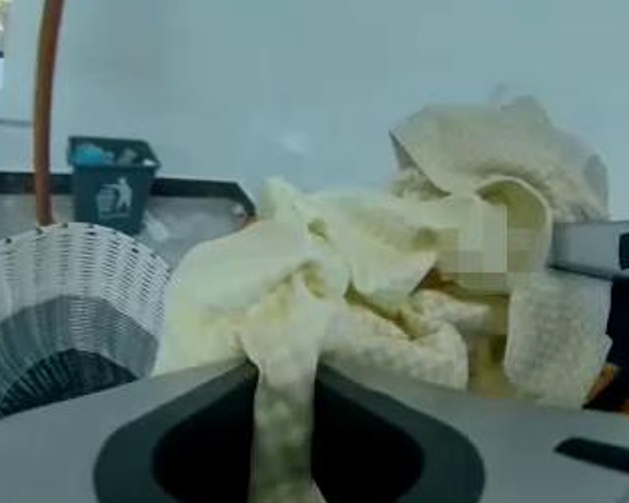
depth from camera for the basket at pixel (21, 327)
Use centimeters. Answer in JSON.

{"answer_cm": 33.9}

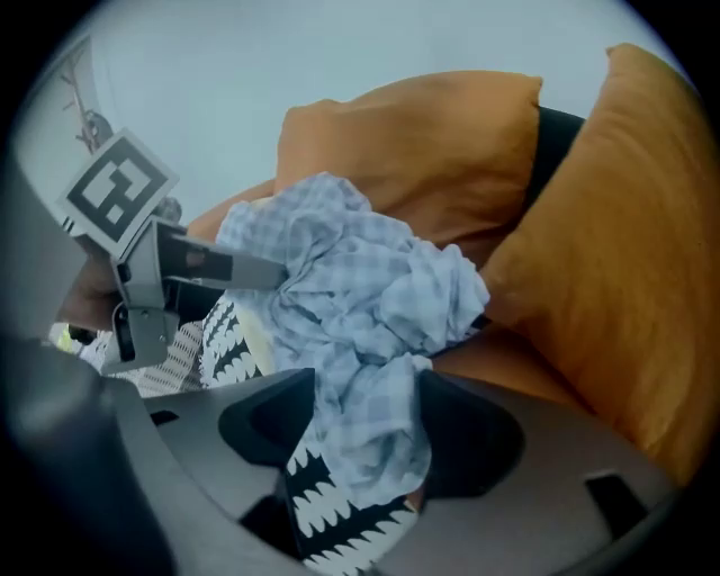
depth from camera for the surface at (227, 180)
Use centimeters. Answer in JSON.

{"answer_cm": 79.2}

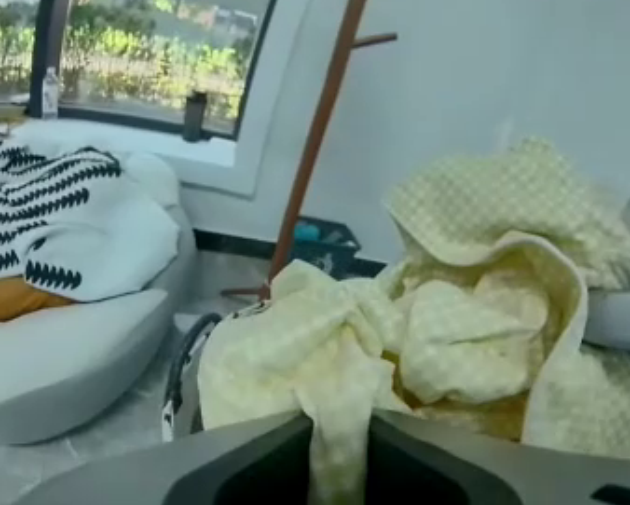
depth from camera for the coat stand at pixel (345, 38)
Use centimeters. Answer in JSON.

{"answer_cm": 44.2}

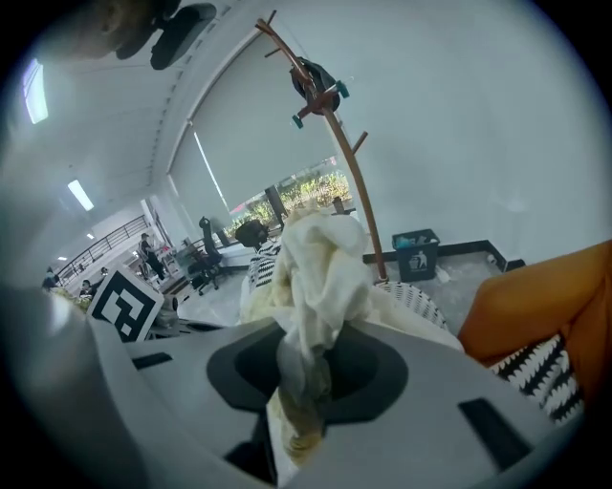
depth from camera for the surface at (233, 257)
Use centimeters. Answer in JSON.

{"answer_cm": 208.1}

